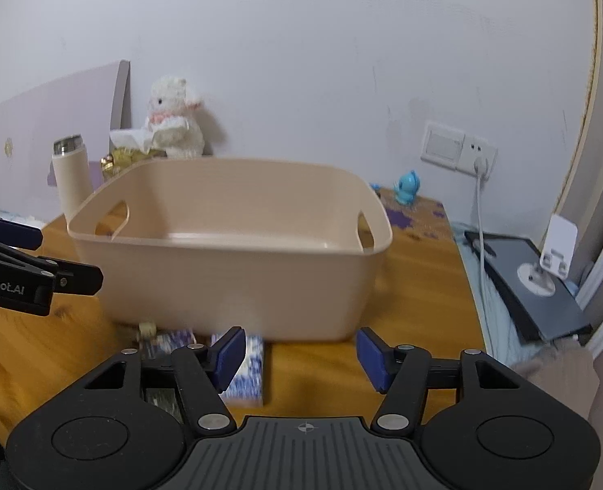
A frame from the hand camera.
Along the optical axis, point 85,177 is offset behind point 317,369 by 13.7cm.
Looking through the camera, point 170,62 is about 62.3cm away.
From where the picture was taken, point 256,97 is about 63.8cm away.
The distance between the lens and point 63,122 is 68.8cm.
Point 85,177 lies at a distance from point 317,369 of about 45.9cm.
